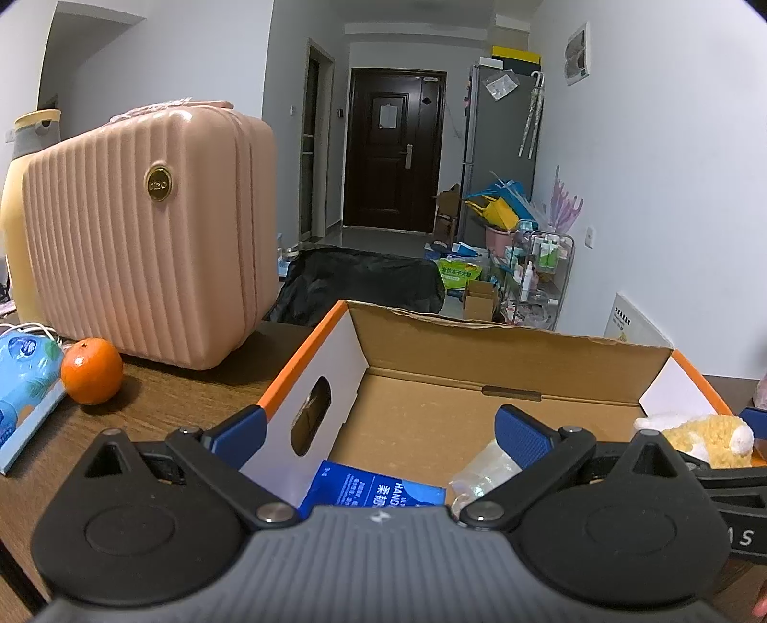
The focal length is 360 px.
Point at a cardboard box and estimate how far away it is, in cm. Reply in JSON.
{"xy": [480, 299], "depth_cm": 191.4}
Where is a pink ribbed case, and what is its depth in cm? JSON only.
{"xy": [174, 280], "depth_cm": 25.0}
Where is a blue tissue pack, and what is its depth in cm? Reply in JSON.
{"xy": [336, 485], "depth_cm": 18.1}
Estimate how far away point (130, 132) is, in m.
0.200
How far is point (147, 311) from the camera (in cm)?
26.7
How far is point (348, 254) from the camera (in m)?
1.126
